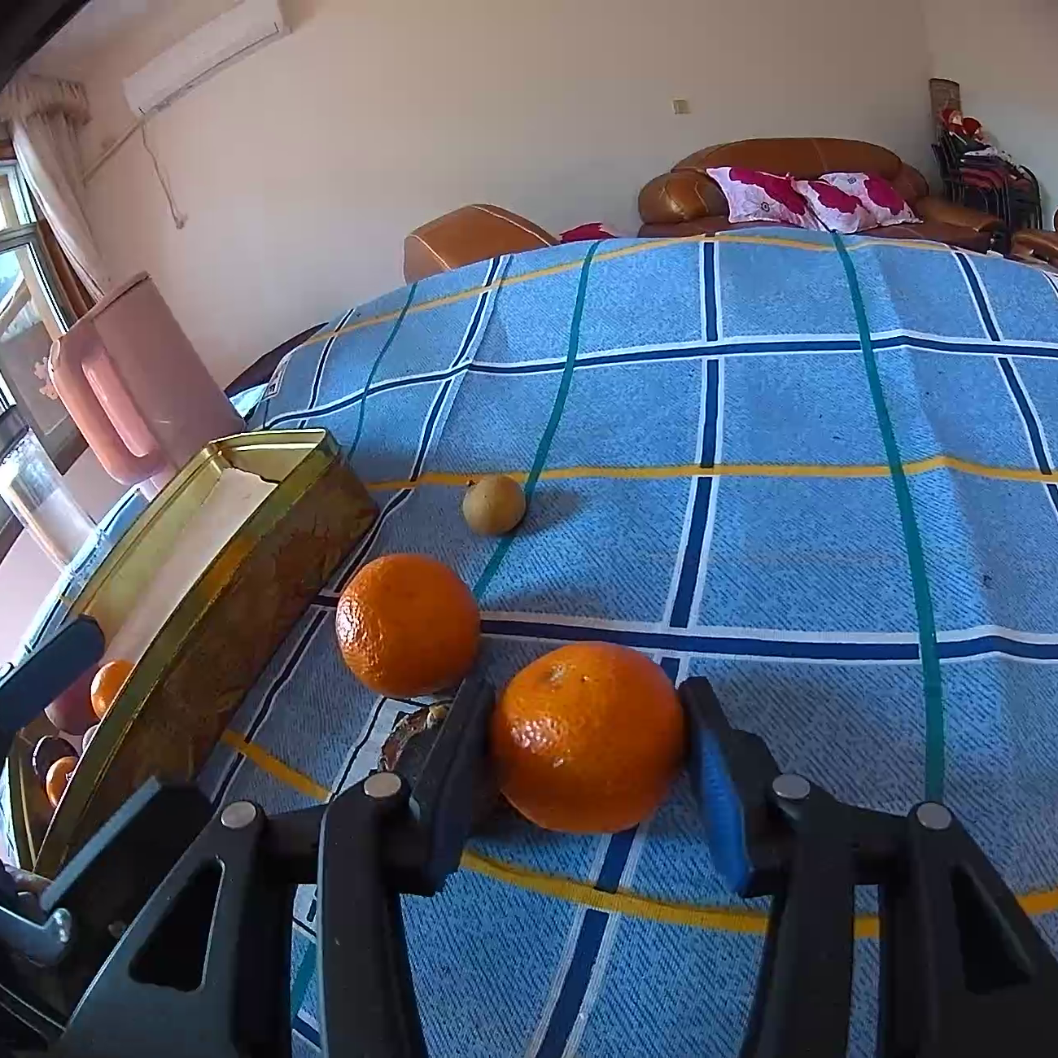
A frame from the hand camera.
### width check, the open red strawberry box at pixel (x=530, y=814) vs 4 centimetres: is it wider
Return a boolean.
This photo doesn't show any open red strawberry box.

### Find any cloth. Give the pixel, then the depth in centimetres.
(x=821, y=570), 14.9 centimetres

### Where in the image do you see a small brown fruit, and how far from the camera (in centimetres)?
(x=493, y=505), 19.4 centimetres

